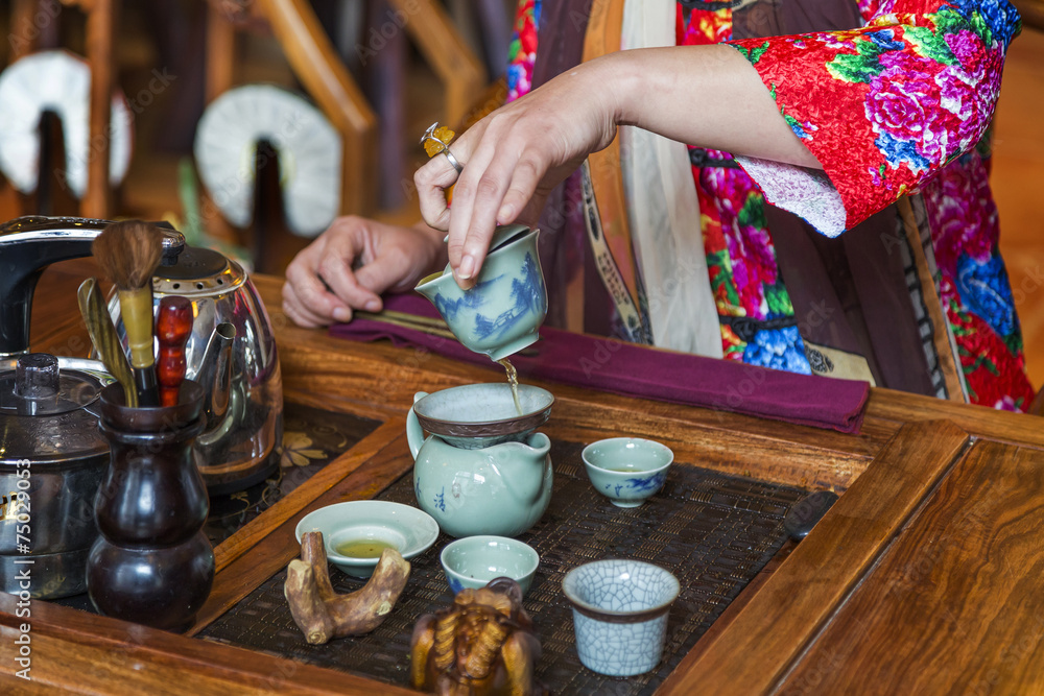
The camera sees the small celadon dish at x=369, y=532 at a depth of 118.4 cm.
Of the celadon teapot at x=480, y=480 and the tea brush at x=135, y=291, the one with the larger depth is the celadon teapot.
In this image, the depth of the dark wooden container at x=151, y=514 is roughly 103.7 cm.
As far as I can tell, the surface at x=918, y=343 is 162.5 cm from the camera.
As the crow flies, the celadon teapot at x=480, y=480 to the tea brush at x=135, y=291 is 28.9 cm.
Along the camera's viewing axis, the purple cloth at x=647, y=373 is 141.3 cm out.
The range from the camera to the surface at x=434, y=474 is 118.3 cm.
The segment joining the purple cloth at x=647, y=373 and the surface at x=973, y=483 has a length of 29.7 cm.
